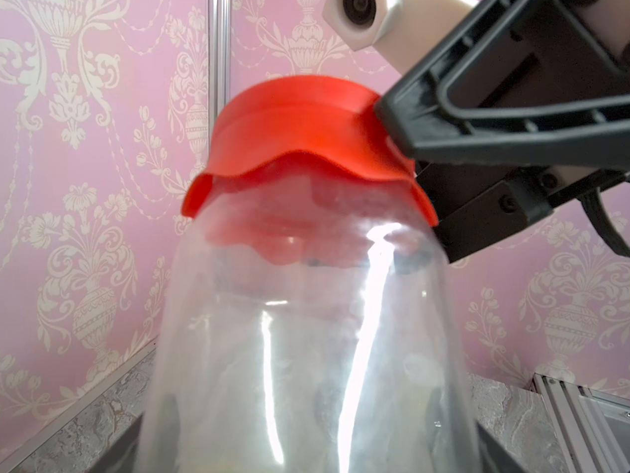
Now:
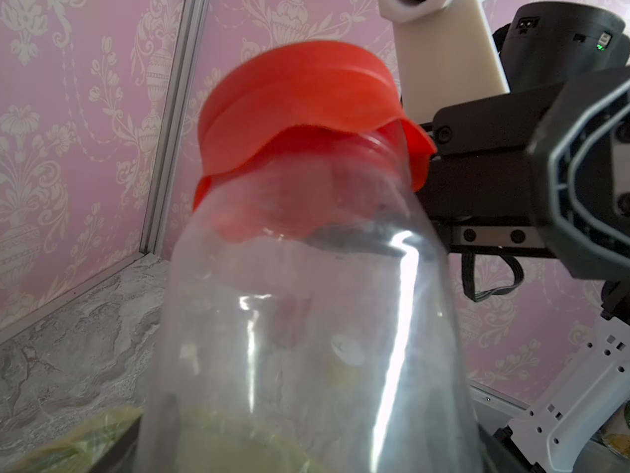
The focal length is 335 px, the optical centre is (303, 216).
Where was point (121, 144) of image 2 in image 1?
[174, 198]
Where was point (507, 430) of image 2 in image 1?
out of view
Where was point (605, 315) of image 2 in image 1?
out of view
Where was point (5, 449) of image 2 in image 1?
out of view
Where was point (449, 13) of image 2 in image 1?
moved
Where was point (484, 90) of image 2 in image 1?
moved
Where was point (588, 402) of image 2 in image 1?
out of view
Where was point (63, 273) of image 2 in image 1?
[141, 326]
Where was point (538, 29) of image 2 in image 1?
moved
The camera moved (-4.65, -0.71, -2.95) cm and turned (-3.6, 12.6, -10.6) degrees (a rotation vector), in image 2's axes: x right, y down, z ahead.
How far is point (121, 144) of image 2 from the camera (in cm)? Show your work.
In image 1: (174, 198)
Lens distortion: small
With the camera's turn undone = (174, 198) rotated by (3.6, -12.6, 10.6) degrees = (87, 139)
Shift in x = 87 - 121 = -34 px
Pixels from centre = 87 - 303 = -216 px
Depth = (focal length · move right - pixels from centre · move ahead) / shift = (335 · (-4.65) - (-216) · (-2.95)) / (-34) = (-1557.75 - 637.2) / (-34) = -2194.95 / (-34) = 64.6 cm
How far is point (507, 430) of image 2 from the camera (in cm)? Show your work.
In image 1: out of view, so can't triangulate
Depth by eye ≈ 48.2 cm
